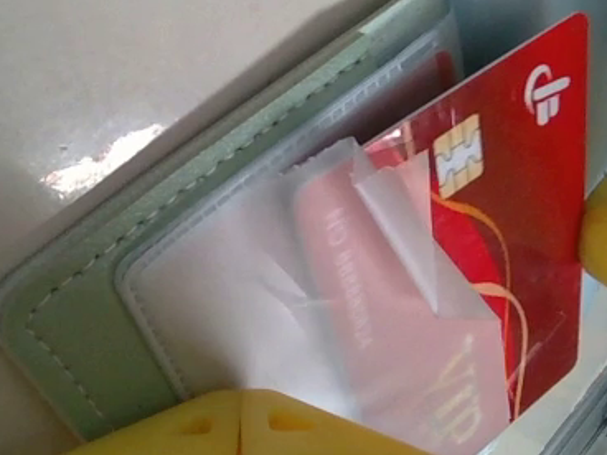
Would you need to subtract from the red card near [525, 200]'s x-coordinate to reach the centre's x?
yes
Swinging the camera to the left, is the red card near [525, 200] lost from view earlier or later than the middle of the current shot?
earlier
